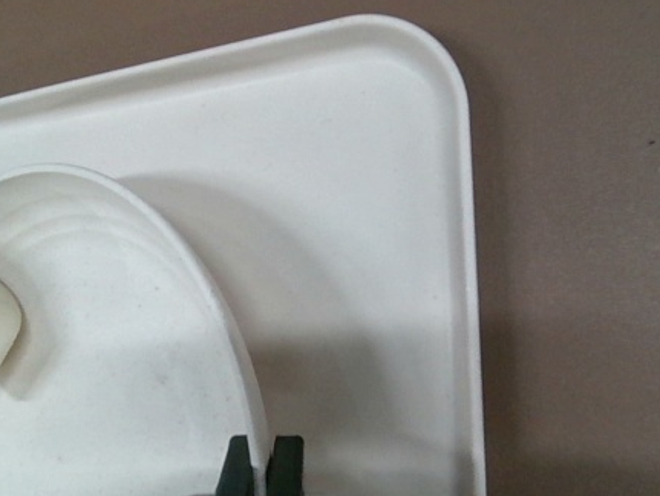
Measure how far the surface at <233, 409> and the surface at <339, 381> are from each other. I need it in millimetres. Say it as you would aloud.
thirty-two millimetres
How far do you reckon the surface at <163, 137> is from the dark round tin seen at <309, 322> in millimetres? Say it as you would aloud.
dark round tin not visible
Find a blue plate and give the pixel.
not in view
So how far away from us is the tray seen at <349, 158> in this picture in millimetres? Say it as you would aloud.
one hundred eighty-five millimetres
